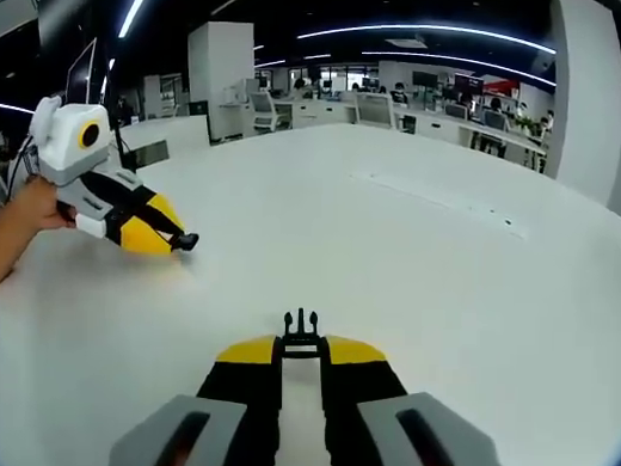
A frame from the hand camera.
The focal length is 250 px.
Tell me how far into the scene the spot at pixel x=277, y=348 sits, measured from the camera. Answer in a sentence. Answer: The distance between the lens and the spot at pixel x=277, y=348 is 4.1 inches.
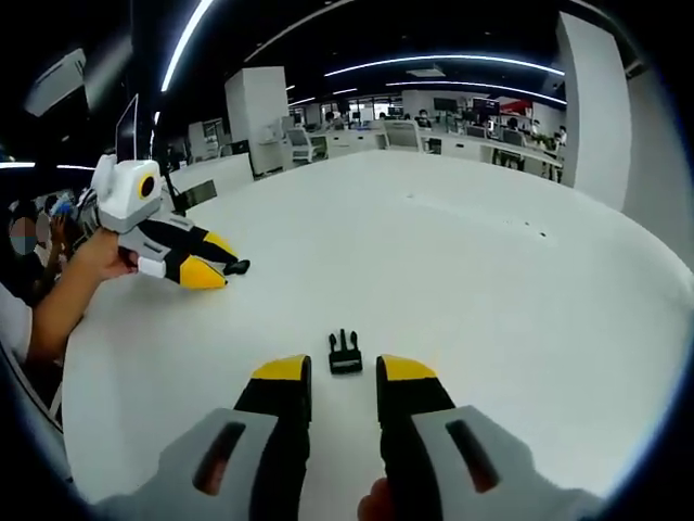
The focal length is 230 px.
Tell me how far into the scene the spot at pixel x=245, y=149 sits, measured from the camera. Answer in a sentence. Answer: The distance between the lens and the spot at pixel x=245, y=149 is 164.1 inches.
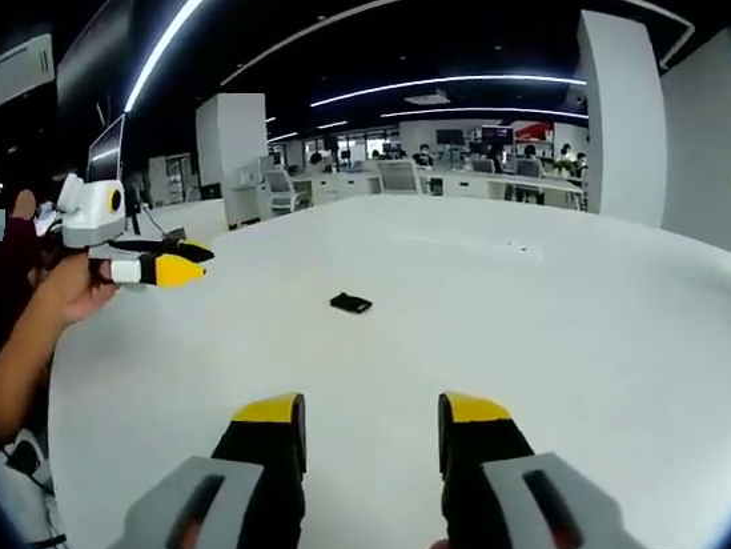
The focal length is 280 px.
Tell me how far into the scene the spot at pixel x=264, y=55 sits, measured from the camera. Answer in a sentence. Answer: The distance between the lens and the spot at pixel x=264, y=55 is 119.5 inches.
